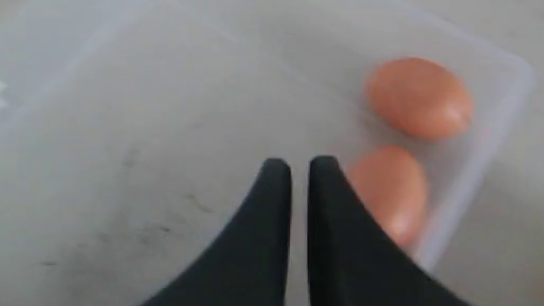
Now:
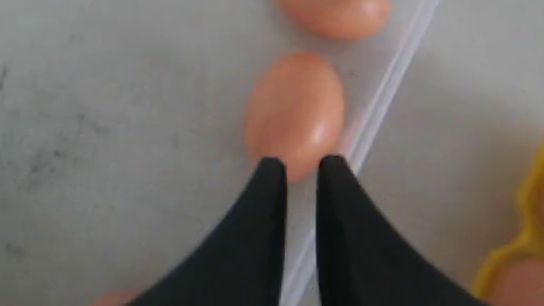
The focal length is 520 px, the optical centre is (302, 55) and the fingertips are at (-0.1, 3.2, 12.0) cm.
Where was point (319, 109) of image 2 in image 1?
[403, 192]
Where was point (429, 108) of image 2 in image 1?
[507, 211]
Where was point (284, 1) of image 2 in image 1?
[377, 103]
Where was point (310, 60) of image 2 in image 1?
[398, 151]
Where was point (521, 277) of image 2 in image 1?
out of view
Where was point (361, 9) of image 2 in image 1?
[446, 111]
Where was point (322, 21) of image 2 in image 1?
[410, 121]
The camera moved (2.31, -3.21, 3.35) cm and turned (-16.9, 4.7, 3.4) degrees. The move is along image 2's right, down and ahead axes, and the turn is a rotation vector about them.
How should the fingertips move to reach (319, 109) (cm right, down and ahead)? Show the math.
In image 1: (403, 192)
Lens distortion: small
Without the rotation = (403, 192) rotated by (16.9, -4.7, -3.4) degrees = (360, 30)
Shift in y = 30 - 109 = -79 px
Pixels from centre = 30 - 55 = -25 px
Depth = (focal length * move down - pixels from centre * move ahead) / shift = (520 * (-3.21) - (-25) * 3.35) / (-79) = (-1669.2 - (-83.75)) / (-79) = -1585.45 / (-79) = 20.1 cm
Right of the camera = (x - centre x) * depth / focal length = (319 - 302) * 20.1 / 520 = 0.7 cm
Down from the camera = (y - centre y) * depth / focal length = (109 - 55) * 20.1 / 520 = 2.1 cm
From the fingertips = (right, down, depth) - fingertips = (0.7, 2.1, 20.1) - (-0.1, 3.2, 12.0) = (0.8, -1.1, 8.1) cm
Would closing now pinch that exact spot? no
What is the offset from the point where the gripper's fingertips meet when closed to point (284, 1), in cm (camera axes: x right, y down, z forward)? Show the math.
In image 1: (377, 103)
Lens distortion: small
Without the rotation = (377, 103) rotated by (16.9, -4.7, -3.4) degrees = (333, -55)
Shift in y = -55 - 1 = -56 px
Pixels from centre = -55 - 55 = -110 px
Depth = (focal length * move down - pixels from centre * move ahead) / shift = (520 * (-3.21) - (-110) * 3.35) / (-56) = (-1669.2 - (-368.5)) / (-56) = -1300.7 / (-56) = 23.2 cm
Right of the camera = (x - centre x) * depth / focal length = (284 - 302) * 23.2 / 520 = -0.8 cm
Down from the camera = (y - centre y) * depth / focal length = (1 - 55) * 23.2 / 520 = -2.4 cm
From the fingertips = (right, down, depth) - fingertips = (-0.8, -2.4, 23.2) - (-0.1, 3.2, 12.0) = (-0.7, -5.6, 11.2) cm
Would closing now pinch that exact spot? no
